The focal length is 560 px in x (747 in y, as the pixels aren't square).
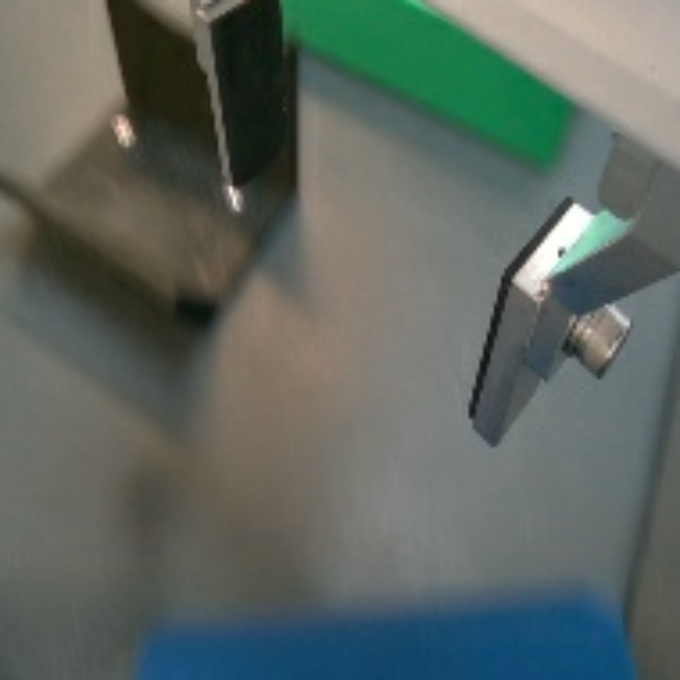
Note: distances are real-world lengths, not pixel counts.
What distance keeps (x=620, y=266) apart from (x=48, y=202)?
24.3 centimetres

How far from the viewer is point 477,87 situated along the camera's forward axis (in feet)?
1.110

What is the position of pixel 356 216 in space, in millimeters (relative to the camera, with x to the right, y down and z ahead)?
(9, -52, 315)

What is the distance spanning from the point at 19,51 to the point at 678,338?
0.418 m

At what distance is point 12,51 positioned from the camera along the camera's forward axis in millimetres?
368

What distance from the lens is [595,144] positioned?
0.359 metres

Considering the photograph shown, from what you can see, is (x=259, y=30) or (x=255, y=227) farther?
(x=255, y=227)

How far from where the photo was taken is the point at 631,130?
6.7cm

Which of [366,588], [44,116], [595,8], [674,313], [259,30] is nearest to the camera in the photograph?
[595,8]

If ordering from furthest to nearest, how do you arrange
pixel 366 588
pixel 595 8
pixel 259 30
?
pixel 366 588
pixel 259 30
pixel 595 8

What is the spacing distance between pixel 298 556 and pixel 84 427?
0.106m

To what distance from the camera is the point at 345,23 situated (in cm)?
36.2

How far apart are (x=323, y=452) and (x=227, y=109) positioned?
0.124 meters

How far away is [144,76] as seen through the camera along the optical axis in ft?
1.057

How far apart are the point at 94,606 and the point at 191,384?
0.082 m

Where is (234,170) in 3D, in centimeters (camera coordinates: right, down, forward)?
(-3.2, -3.8, 17.0)

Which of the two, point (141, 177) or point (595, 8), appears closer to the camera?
point (595, 8)

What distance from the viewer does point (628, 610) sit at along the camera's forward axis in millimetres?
215

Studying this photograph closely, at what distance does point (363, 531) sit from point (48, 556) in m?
0.126

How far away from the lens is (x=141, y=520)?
0.226m

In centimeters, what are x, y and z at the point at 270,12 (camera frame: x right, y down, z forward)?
(-2.0, -6.9, 15.9)

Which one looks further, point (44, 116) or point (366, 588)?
point (44, 116)

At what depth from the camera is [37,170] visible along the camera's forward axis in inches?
12.52
